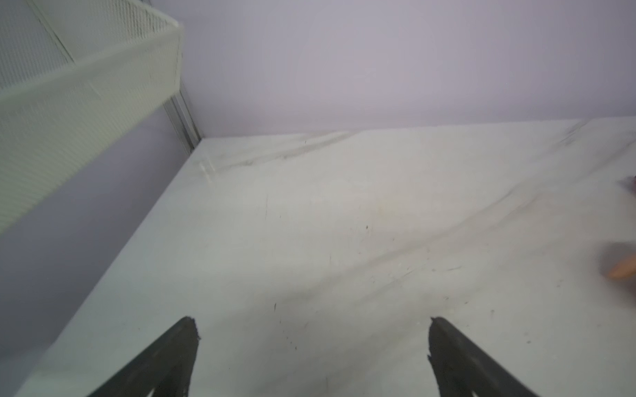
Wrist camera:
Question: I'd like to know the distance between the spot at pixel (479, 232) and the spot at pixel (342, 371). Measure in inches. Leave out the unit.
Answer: 7.8

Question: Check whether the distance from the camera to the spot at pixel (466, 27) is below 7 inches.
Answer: No

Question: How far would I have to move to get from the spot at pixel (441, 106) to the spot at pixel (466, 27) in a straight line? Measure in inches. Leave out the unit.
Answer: 4.3

